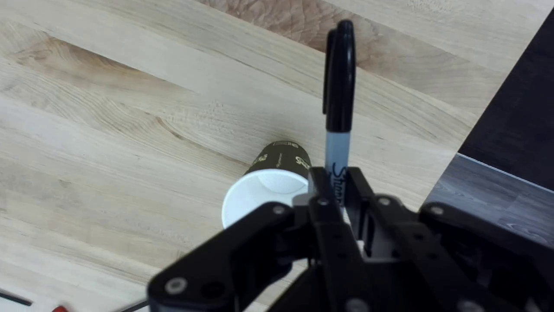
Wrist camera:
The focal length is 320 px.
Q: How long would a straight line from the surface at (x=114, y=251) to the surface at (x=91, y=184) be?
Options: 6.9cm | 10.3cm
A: 10.3cm
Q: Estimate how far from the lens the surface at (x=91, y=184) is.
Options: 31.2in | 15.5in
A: 15.5in
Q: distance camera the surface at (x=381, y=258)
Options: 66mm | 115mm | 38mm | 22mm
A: 115mm
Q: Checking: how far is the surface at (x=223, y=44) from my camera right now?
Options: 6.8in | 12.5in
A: 12.5in
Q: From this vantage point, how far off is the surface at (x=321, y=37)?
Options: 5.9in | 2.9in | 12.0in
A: 12.0in
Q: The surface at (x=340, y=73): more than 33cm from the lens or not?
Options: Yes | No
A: No
